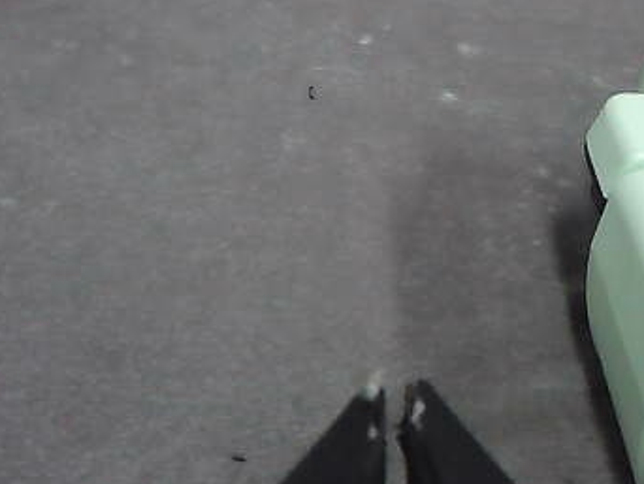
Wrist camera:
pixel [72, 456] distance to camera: 0.256 metres.
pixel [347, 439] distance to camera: 0.102 metres.
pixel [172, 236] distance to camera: 0.343 metres.
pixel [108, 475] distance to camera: 0.251 metres.
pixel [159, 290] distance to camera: 0.316 metres.
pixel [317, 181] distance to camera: 0.383 metres.
